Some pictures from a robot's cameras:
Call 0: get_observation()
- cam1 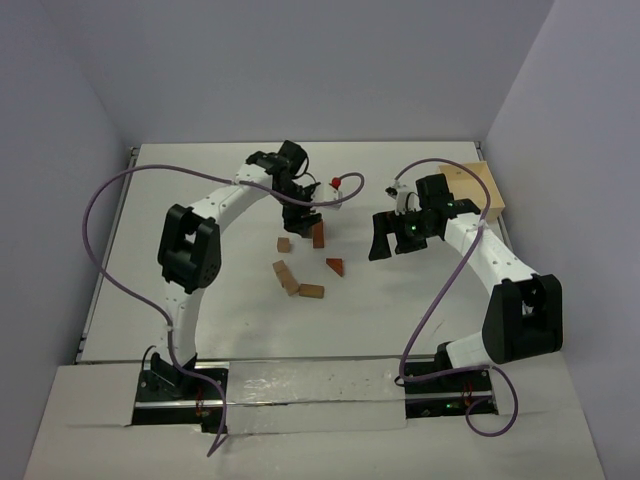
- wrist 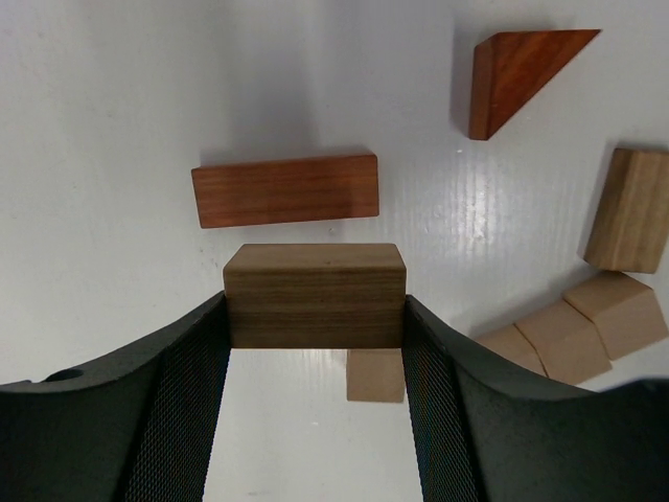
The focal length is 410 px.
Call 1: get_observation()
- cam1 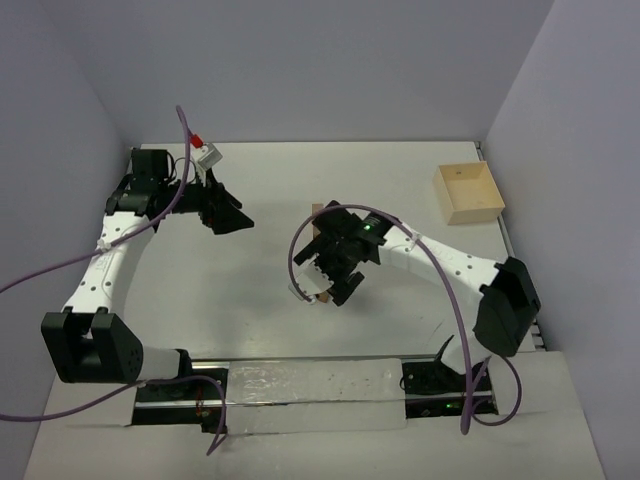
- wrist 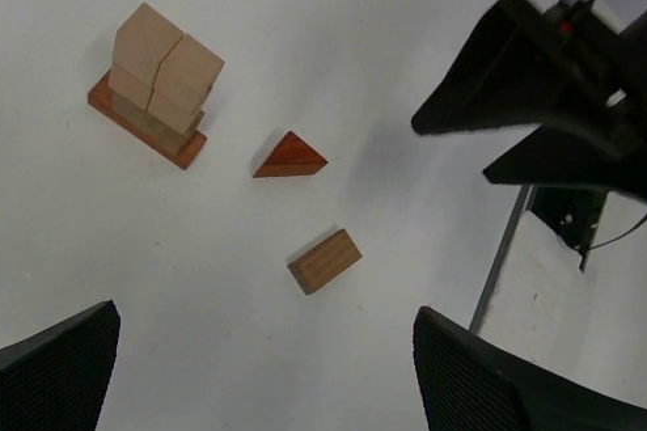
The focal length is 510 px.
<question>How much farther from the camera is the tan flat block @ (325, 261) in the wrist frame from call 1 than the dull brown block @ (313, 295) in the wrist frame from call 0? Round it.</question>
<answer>11in.</answer>
